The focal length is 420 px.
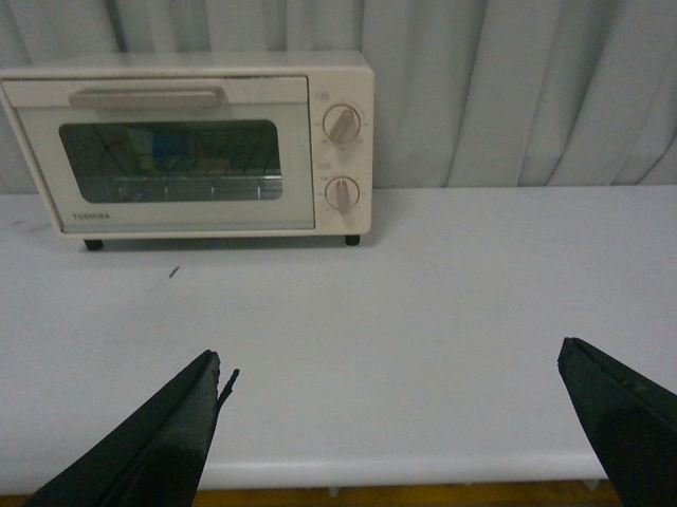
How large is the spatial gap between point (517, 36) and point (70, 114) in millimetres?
577

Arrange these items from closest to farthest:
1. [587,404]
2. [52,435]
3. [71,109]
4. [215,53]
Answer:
[587,404]
[52,435]
[71,109]
[215,53]

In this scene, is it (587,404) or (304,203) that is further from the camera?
(304,203)

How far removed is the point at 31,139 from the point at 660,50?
0.828 metres

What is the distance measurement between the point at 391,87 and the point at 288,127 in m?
0.235

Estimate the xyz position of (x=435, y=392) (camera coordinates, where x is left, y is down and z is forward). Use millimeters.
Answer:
(-86, 120, 375)

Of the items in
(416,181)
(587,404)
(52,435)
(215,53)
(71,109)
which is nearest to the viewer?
(587,404)

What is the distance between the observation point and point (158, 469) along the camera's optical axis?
7.2 cm

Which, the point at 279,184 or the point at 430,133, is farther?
the point at 430,133

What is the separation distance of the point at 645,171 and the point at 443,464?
670mm

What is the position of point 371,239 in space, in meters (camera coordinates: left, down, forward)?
(-0.048, -0.029, 0.621)

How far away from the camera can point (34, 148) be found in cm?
46.5

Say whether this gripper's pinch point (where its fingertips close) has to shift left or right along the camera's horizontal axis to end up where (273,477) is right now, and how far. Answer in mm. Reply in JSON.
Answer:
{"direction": "left", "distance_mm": 57}

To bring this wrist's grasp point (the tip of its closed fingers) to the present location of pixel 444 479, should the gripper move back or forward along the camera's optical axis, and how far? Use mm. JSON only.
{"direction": "forward", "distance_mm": 211}

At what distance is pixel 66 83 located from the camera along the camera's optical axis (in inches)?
17.21

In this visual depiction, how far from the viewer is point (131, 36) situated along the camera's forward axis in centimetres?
58.3

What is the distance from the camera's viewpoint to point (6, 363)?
0.389m

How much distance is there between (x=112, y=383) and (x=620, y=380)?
1.321 ft

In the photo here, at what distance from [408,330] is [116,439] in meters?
0.393

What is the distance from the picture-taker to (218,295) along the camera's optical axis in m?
0.483

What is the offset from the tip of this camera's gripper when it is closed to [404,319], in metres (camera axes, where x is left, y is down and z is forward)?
(-0.064, 0.044, 0.361)

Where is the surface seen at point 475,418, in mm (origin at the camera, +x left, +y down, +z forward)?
(-115, 135, 352)

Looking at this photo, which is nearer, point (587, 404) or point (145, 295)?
point (587, 404)

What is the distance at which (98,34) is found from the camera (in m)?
0.566

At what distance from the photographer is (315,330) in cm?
43.3

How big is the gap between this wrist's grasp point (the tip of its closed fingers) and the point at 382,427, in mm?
274

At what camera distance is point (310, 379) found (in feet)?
1.255
